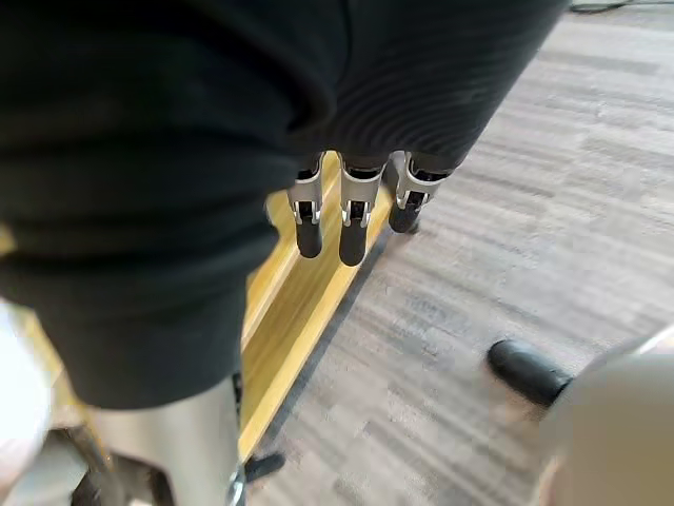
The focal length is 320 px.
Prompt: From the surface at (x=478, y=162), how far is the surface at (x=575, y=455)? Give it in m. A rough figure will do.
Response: 0.50 m.

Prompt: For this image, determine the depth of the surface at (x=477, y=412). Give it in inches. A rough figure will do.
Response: 20 in.

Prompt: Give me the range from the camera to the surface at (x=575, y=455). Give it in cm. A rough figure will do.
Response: 26 cm.

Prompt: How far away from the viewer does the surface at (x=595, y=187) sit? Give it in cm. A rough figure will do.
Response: 51 cm.

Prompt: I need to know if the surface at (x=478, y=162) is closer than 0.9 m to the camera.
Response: Yes.

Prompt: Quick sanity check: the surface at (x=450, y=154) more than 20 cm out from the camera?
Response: No.

